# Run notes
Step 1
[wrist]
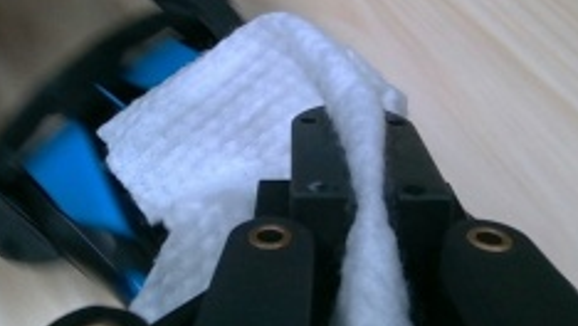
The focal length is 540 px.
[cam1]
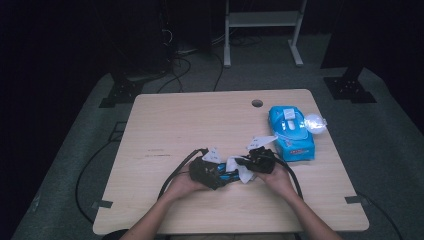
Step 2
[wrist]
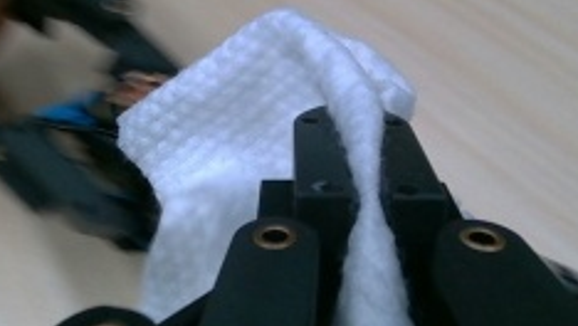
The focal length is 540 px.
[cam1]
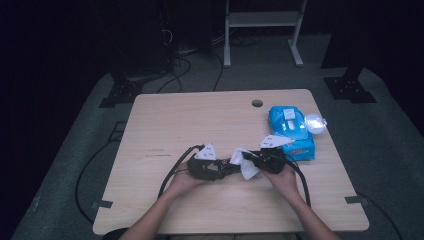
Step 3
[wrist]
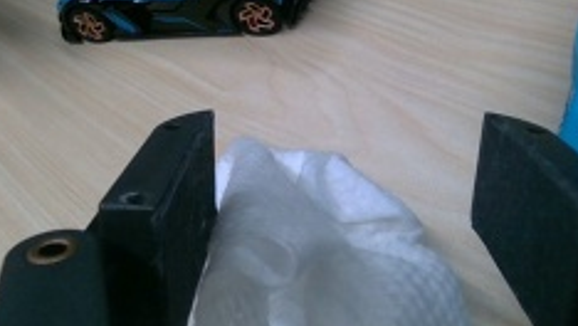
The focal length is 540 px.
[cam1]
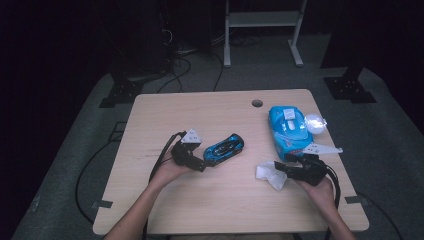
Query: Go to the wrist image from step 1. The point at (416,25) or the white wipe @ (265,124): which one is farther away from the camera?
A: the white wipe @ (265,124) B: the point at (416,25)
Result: B
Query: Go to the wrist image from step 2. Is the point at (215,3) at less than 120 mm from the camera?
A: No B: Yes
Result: A
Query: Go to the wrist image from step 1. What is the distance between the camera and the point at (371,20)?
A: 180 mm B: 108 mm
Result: A
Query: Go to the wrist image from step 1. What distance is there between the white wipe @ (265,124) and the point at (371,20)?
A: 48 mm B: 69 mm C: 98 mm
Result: C
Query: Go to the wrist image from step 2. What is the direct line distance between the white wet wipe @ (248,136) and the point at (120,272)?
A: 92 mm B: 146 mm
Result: A
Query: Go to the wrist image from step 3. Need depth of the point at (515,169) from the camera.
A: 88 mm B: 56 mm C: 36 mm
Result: A
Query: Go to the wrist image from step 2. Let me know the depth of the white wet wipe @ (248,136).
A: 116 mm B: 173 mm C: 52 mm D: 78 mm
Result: A
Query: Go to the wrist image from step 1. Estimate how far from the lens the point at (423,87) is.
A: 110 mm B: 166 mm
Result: B
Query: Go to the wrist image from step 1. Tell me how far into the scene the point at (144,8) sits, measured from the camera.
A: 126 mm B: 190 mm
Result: B
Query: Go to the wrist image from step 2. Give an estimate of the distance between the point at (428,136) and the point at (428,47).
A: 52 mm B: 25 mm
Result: A
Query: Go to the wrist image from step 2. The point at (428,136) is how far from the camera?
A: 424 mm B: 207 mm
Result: B
